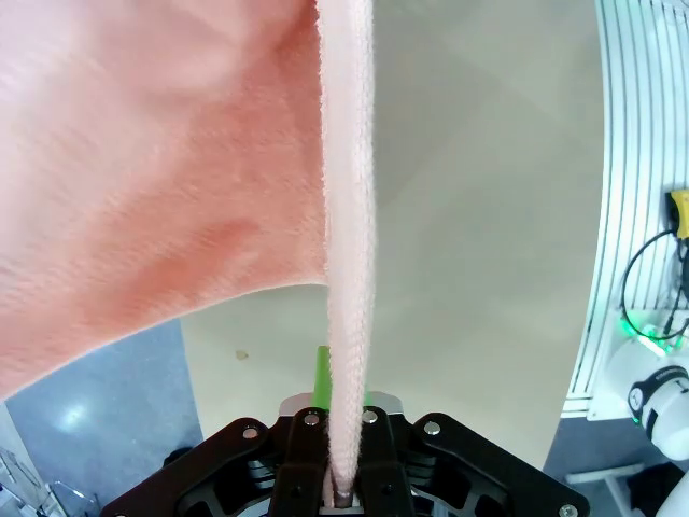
The Euclidean distance from the surface at (x=575, y=310) to the table seen at (x=463, y=269) measures 18 cm.
The surface at (x=441, y=154) lies at a distance from the surface at (x=459, y=22) of about 17 cm.
The surface at (x=377, y=114) lies at a distance from the surface at (x=492, y=116) of about 14 cm.
